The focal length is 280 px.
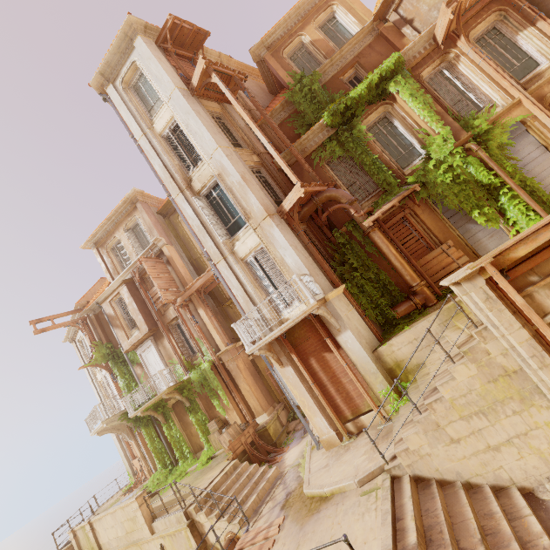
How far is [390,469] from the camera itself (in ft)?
23.5

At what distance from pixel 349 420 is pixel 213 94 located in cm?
1591

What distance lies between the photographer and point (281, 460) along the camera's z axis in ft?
40.8

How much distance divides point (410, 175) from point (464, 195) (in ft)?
7.49

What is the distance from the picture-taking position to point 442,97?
1177 cm

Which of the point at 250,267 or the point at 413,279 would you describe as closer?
the point at 413,279

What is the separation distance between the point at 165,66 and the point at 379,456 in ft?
58.5

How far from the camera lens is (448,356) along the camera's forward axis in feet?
22.2

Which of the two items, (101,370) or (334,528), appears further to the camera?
(101,370)

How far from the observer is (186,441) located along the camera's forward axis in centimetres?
1742

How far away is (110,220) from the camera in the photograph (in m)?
19.5

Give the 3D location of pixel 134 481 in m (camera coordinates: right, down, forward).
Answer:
(-10.17, 14.95, 20.23)

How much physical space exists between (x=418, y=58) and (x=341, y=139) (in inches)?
173

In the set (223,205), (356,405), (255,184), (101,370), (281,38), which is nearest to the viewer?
(356,405)

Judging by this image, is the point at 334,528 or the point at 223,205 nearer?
the point at 334,528

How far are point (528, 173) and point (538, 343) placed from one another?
8316 millimetres

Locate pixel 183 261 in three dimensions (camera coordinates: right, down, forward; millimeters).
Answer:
(-6196, -891, 18824)

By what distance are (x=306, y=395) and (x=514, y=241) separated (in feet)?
26.0

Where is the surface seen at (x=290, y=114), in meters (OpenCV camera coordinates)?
(0.89, -9.20, 15.94)

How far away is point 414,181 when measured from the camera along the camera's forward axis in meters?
11.5

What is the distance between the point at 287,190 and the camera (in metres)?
13.3

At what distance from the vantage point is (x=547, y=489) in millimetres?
5864

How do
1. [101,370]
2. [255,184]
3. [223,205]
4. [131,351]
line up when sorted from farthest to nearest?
[101,370]
[131,351]
[223,205]
[255,184]
